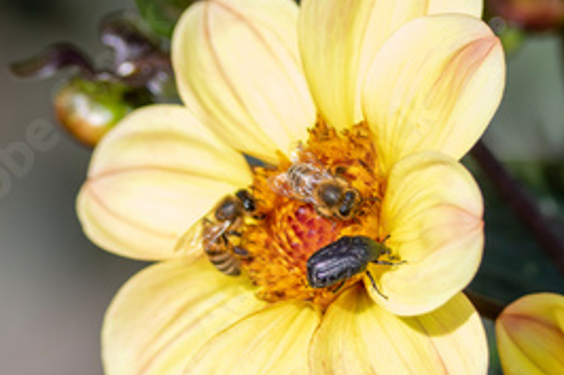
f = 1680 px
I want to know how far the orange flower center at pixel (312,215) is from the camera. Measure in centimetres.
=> 25.4 centimetres
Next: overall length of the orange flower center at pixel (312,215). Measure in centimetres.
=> 3.0 centimetres
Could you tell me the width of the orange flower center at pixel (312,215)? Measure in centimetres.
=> 2.1 centimetres
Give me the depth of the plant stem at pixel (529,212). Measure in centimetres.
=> 24.5 centimetres
